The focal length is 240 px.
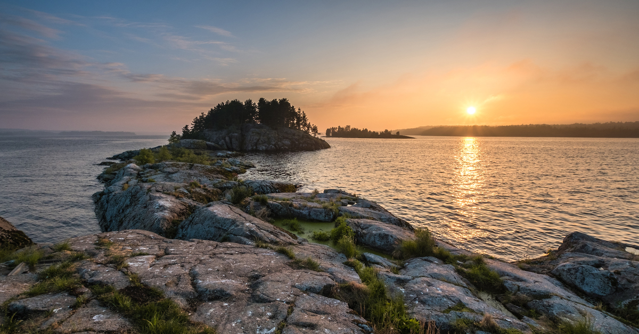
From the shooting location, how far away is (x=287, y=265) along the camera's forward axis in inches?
312

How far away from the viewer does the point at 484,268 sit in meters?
10.0

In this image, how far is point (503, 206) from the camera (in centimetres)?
2452

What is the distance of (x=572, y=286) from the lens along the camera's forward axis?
30.8 feet

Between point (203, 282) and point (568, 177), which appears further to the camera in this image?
point (568, 177)

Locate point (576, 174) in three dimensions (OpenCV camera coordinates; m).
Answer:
(43.97, 1.23, 41.53)

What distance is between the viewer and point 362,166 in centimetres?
5225

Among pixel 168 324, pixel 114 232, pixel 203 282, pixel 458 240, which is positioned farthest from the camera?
pixel 458 240

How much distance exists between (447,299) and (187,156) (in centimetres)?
4584

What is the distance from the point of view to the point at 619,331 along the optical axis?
6.59 metres

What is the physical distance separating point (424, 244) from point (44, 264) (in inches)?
533

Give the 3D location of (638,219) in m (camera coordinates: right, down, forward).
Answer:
(26.51, 4.36, 20.19)

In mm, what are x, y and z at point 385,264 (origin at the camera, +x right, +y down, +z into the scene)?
(2748, 4060, 10141)

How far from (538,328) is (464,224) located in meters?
14.7

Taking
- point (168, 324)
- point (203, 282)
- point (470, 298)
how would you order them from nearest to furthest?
point (168, 324)
point (203, 282)
point (470, 298)

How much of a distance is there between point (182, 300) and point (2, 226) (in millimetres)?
10323

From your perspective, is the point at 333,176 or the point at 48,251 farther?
the point at 333,176

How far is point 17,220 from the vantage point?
58.9 feet

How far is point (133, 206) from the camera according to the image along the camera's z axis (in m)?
14.8

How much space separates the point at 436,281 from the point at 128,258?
32.5 ft

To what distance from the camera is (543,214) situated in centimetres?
2180

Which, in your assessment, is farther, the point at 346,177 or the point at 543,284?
the point at 346,177

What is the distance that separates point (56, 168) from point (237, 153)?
40259mm
